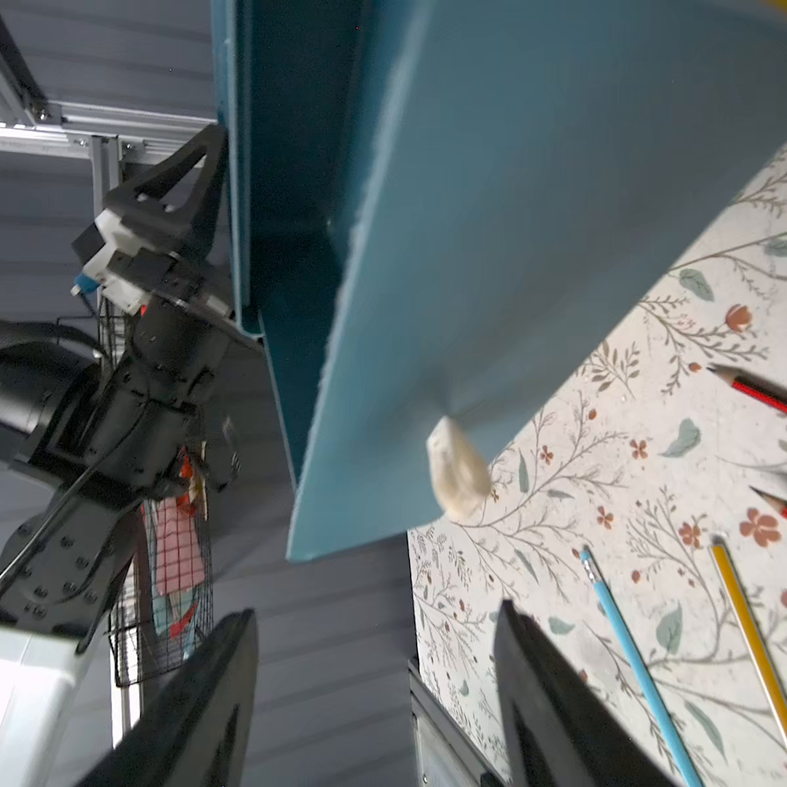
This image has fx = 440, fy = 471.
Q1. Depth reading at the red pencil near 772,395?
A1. 8 inches

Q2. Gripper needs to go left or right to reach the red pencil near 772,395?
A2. right

